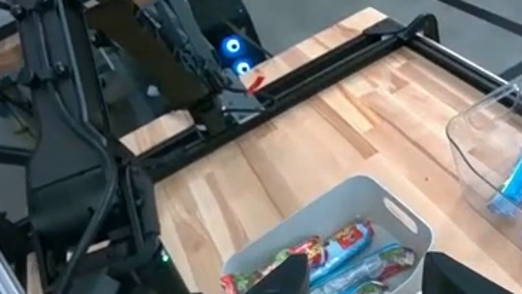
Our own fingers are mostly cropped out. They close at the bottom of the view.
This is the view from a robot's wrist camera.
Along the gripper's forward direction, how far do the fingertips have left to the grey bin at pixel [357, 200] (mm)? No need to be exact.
The grey bin lies ahead of the gripper tips, along the gripper axis, by 408 millimeters.
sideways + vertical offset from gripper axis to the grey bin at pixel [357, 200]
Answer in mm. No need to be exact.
The alignment correction needed for the grey bin at pixel [357, 200] in the gripper's own frame is 18 millimeters right and 137 millimeters down.
